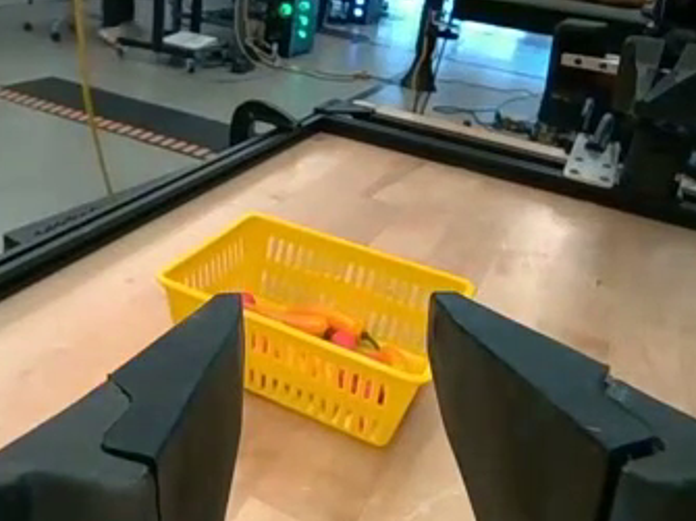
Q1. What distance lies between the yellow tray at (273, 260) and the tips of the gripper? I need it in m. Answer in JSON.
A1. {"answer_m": 0.332}

